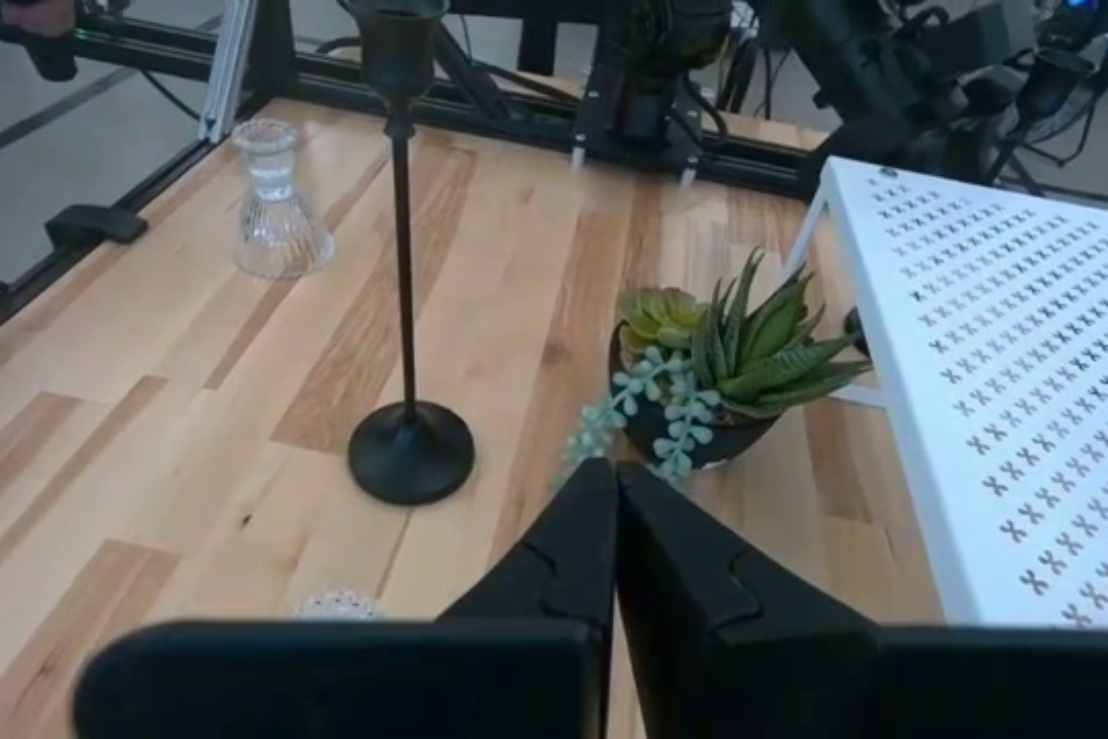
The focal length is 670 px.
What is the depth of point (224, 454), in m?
0.35
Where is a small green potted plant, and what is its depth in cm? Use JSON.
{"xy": [721, 360], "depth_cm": 32.4}
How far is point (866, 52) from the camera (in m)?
0.40
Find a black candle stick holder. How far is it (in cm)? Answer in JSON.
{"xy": [411, 442], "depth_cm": 35.2}
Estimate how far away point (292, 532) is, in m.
0.32
